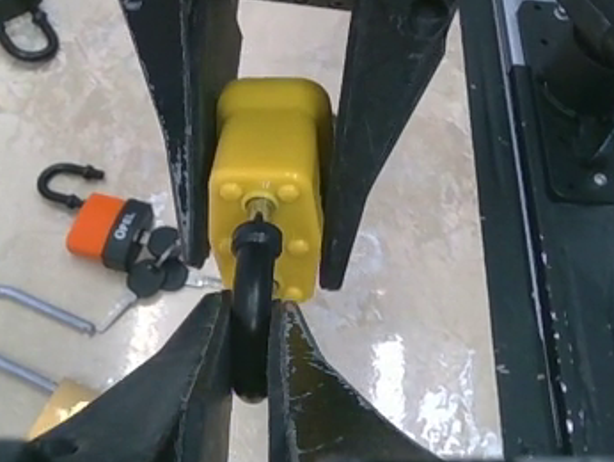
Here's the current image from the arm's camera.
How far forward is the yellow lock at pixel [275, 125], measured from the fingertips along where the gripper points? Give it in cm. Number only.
4.0

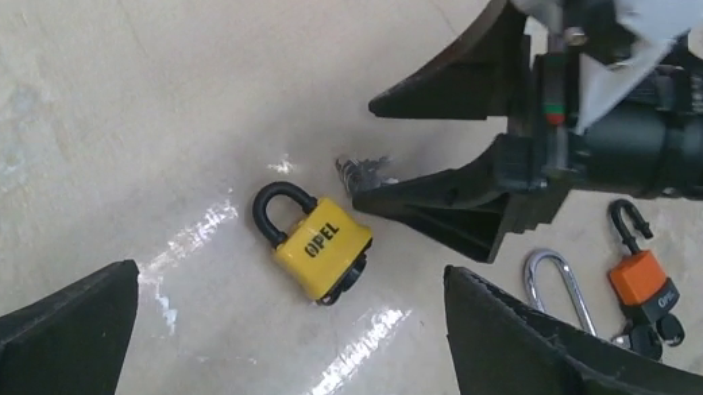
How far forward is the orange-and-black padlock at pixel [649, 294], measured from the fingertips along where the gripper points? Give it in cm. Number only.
11.5

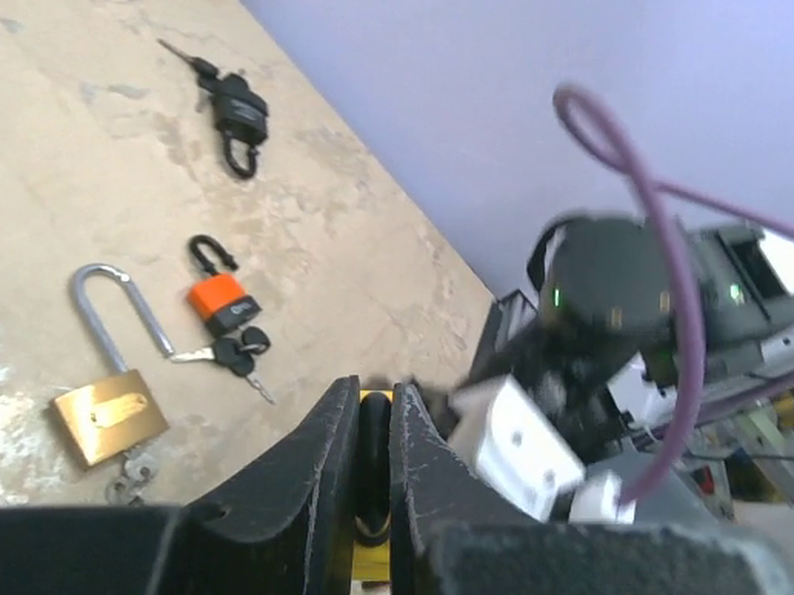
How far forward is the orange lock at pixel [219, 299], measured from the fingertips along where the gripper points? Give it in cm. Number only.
22.2

